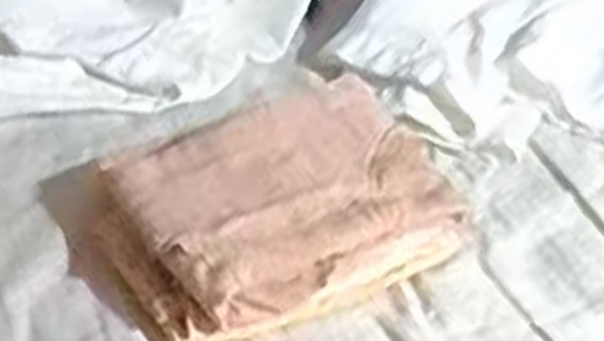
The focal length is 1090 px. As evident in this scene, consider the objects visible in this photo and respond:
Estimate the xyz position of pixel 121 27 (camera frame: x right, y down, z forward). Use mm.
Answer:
(-109, -87, 669)

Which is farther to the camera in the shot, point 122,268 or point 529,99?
point 529,99

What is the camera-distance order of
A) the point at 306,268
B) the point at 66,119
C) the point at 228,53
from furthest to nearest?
the point at 228,53, the point at 66,119, the point at 306,268

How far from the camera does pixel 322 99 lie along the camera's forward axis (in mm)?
554

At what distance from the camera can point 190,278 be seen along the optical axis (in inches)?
18.45

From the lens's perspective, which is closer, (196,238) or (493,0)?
(196,238)

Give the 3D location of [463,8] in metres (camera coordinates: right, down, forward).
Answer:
(0.102, -0.102, 0.688)

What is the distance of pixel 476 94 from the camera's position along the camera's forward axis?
0.64 meters

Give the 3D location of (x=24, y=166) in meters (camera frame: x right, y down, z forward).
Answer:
(-0.145, -0.002, 0.574)

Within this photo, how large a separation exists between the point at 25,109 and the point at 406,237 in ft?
0.77

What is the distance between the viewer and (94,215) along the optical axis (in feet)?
1.75

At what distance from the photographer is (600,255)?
54.3 cm

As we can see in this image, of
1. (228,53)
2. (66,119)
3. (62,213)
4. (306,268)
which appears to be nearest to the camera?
(306,268)

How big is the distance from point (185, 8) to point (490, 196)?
0.23m

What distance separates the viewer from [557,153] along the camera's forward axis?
61.1 cm

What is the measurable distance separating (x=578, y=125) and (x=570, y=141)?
15 millimetres

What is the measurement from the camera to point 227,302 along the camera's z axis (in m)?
0.46

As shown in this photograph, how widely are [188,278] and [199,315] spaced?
0.02 metres

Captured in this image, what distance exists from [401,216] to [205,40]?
22.6 cm

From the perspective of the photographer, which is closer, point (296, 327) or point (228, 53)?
point (296, 327)

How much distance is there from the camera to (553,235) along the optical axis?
556 mm

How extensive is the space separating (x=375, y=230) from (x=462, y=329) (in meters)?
0.06

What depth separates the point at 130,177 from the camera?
0.52 meters
